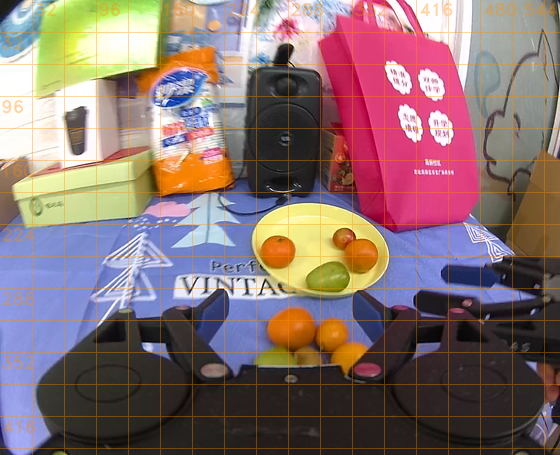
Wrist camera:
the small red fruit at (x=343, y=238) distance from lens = 34.7 cm
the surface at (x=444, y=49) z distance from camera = 41.6 cm
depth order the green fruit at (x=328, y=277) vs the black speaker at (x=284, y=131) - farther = The black speaker
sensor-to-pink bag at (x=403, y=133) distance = 39.7 cm
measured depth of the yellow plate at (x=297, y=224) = 40.2 cm
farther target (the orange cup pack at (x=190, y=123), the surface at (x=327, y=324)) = The orange cup pack at (x=190, y=123)
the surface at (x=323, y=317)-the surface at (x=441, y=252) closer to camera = The surface at (x=323, y=317)
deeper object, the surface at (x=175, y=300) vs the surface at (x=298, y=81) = The surface at (x=298, y=81)
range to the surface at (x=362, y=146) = 39.8 cm
